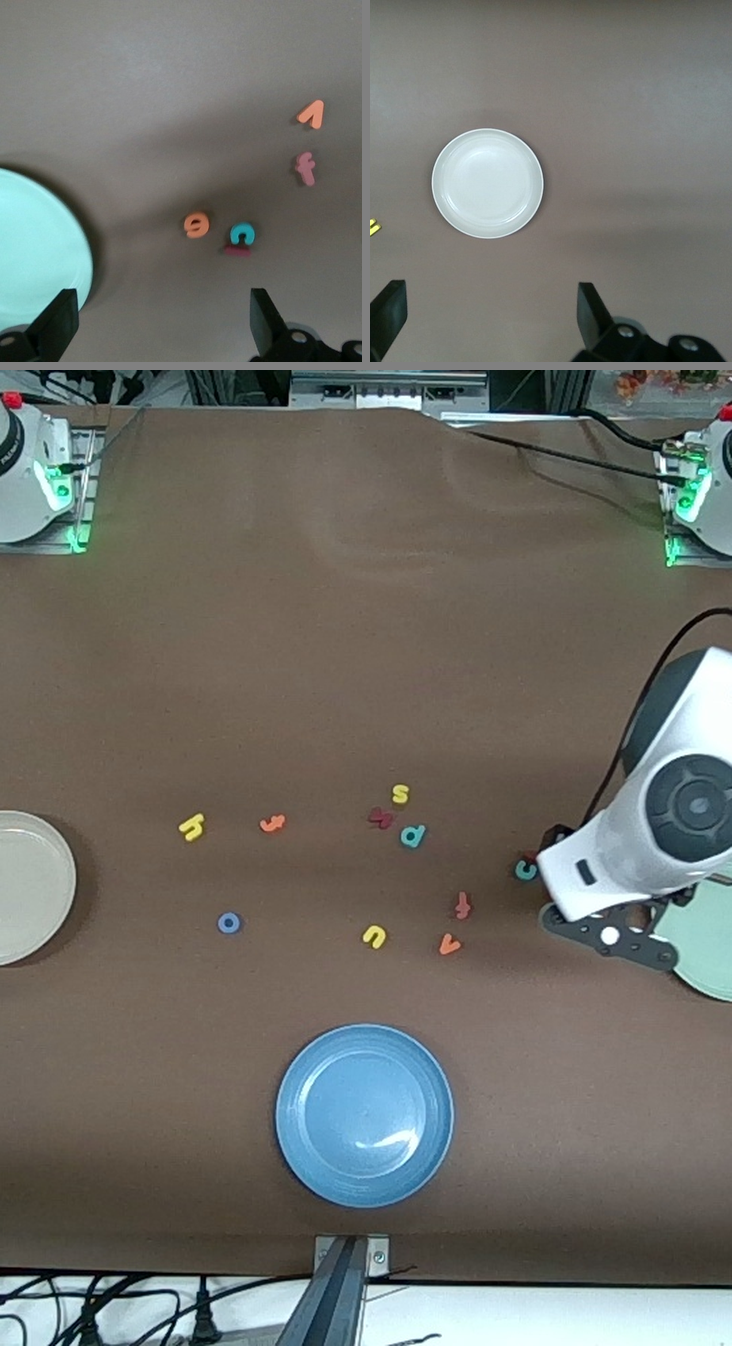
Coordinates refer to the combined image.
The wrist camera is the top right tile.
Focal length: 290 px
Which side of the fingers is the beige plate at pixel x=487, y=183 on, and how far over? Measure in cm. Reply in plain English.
The left/right gap between the gripper fingers and the beige plate at pixel x=487, y=183 measures 3 cm left.
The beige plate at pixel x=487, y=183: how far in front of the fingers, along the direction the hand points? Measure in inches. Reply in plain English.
Along where the gripper points, the separation between its tips and the beige plate at pixel x=487, y=183 is 15 in.
